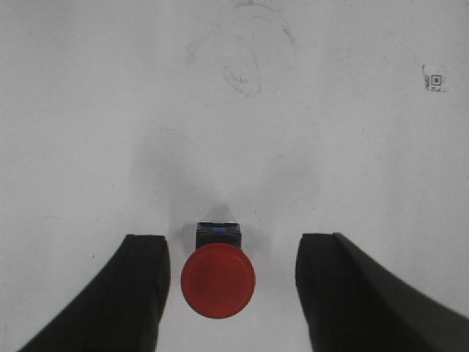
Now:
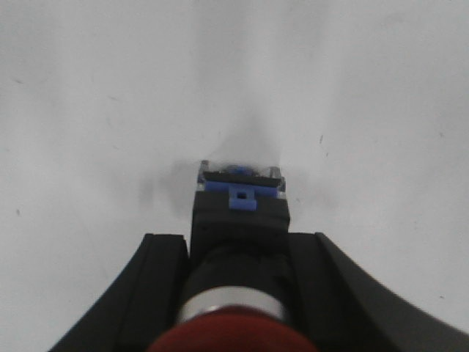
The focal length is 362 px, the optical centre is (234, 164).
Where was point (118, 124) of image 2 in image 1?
[147, 204]
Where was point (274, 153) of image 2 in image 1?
[227, 218]
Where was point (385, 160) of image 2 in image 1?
[285, 220]
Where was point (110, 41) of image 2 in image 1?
[148, 165]
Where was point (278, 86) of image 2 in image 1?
[226, 183]
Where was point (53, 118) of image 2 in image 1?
[116, 202]
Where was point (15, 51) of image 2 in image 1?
[104, 171]
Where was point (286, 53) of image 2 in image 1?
[228, 168]
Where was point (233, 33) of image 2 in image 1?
[203, 160]
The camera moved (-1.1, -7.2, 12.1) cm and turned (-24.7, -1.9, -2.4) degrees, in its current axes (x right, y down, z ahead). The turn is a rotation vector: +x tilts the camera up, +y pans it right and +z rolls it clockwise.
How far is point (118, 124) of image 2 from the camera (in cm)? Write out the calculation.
Match in image 1: (147, 204)
Lens distortion: small
Corrected for the turn = (147, 204) rotated by (24.7, 1.9, 2.4) degrees = (158, 40)
Parallax in y = 40 - 124 = -84 px
Pixels from centre = 40 - 164 = -124 px
Depth = (focal length * move down - pixels from centre * move ahead) / parallax = (362 * (-7.2) - (-124) * 12.1) / (-84) = (-2606.4 - (-1500.4)) / (-84) = -1106 / (-84) = 13.2 cm
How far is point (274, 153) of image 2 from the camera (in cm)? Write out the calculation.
Match in image 1: (227, 218)
Lens distortion: small
Corrected for the turn = (227, 218) rotated by (24.7, 1.9, 2.4) degrees = (240, 59)
Parallax in y = 59 - 153 = -94 px
Pixels from centre = 59 - 164 = -105 px
Depth = (focal length * move down - pixels from centre * move ahead) / parallax = (362 * (-7.2) - (-105) * 12.1) / (-94) = (-2606.4 - (-1270.5)) / (-94) = -1335.9 / (-94) = 14.2 cm
